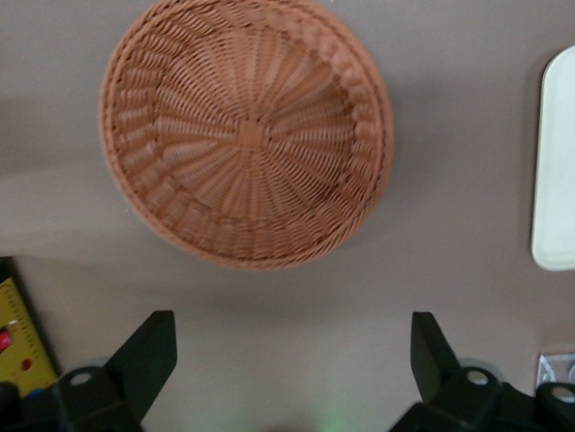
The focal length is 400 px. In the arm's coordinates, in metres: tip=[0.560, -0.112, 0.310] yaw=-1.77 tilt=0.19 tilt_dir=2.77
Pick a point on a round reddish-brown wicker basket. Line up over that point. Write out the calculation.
Round reddish-brown wicker basket: at (246, 116)
Where the gripper would land: (322, 143)
Offset right in the image ≈ -0.081 m
Offset up in the image ≈ 0.031 m
Image right, in the arm's axes = (cos(yaw), sin(yaw)) = (cos(-1.77), sin(-1.77)) = (-0.198, -0.980)
Image up, in the arm's axes = (-sin(yaw), cos(yaw)) = (0.980, -0.198)
Move = offset right × image right + offset up × image up = -0.081 × (-0.198, -0.980) + 0.031 × (0.980, -0.198) = (0.046, 0.073) m
Target = tip + move = (0.560, -0.112) + (0.046, 0.073) = (0.606, -0.039) m
Length of the move = √(0.046² + 0.073²) = 0.086 m
Lined up to begin with (within 0.02 m)? 0.086 ≥ 0.02, so no
